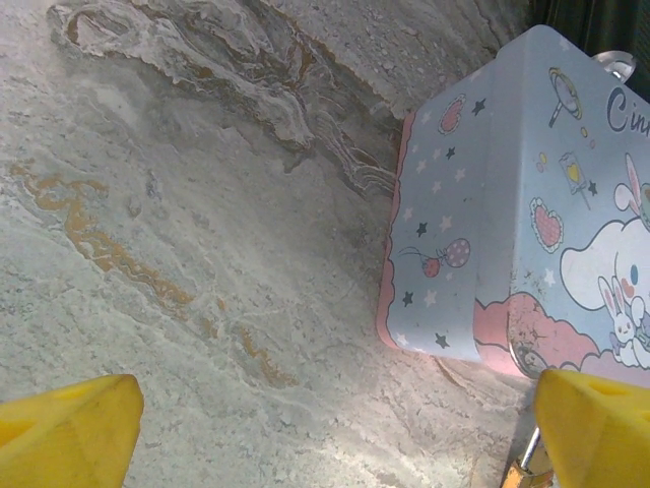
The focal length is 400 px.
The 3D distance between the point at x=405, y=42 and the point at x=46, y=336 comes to 213 mm.
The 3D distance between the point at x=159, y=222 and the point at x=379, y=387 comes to 118 mm.
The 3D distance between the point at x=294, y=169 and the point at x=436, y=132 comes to 66 mm.
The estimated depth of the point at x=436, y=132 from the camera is 179 mm.
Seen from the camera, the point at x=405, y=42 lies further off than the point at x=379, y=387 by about 36 mm.
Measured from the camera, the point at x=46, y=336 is 125 mm away.
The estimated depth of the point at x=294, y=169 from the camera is 175 mm.
